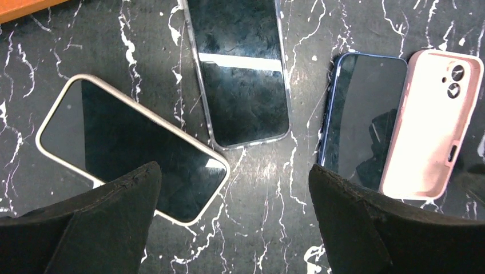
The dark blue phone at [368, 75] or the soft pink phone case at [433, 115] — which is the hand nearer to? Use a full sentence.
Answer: Considering the dark blue phone and the soft pink phone case, the one nearest the gripper tips turns out to be the dark blue phone.
